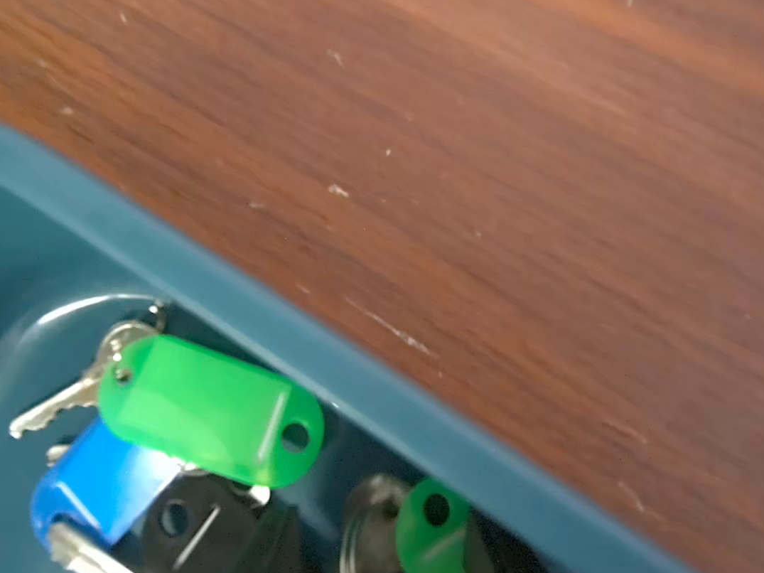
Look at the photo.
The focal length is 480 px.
the green tag at (433,518) left/right from fingers (mm; count right as positive) = 15
jaw alignment to the green-tagged key at (186,402) (mm; count right and up as positive) = -39, 14
gripper advance needed to reach the green-tagged key at (186,402) (mm) = 21
